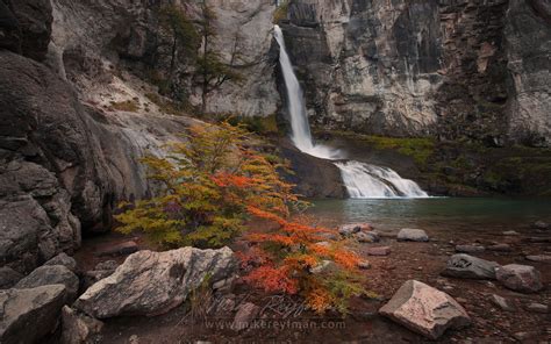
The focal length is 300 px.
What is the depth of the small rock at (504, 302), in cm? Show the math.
Edges: (490, 296), (515, 309)
Real size ≈ 43.8 cm
Apparent size = √((515 - 490)² + (309 - 296)²) = 28 px
Distance from the camera = focal length · real size / apparent size = 300 · 43.8 / 28 = 469.3 cm
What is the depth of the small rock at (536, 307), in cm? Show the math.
Edges: (526, 305), (549, 309)
Real size ≈ 34.8 cm
Apparent size = √((549 - 526)² + (309 - 305)²) = 23 px
Distance from the camera = focal length · real size / apparent size = 300 · 34.8 / 23 = 453.9 cm
